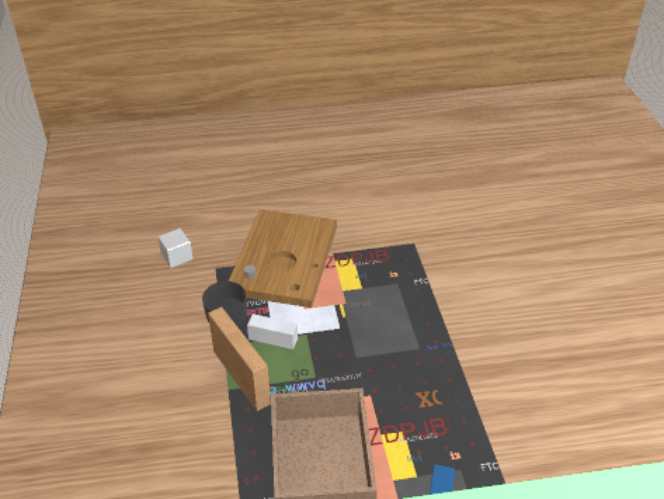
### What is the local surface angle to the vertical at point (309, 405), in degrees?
0°.

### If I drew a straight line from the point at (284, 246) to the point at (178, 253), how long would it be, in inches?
6 inches.

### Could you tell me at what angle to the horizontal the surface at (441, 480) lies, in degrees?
0°.

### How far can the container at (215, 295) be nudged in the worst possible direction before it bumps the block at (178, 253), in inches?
3 inches.

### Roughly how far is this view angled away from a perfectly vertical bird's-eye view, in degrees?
47°.

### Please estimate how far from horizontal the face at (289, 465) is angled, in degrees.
0°.

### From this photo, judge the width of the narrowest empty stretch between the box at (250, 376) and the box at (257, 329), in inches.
1 inch.

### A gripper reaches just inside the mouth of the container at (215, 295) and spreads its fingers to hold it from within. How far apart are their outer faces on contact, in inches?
2 inches.

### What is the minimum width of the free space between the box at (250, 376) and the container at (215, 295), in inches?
1 inch.

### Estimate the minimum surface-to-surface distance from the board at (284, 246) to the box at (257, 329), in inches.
2 inches.

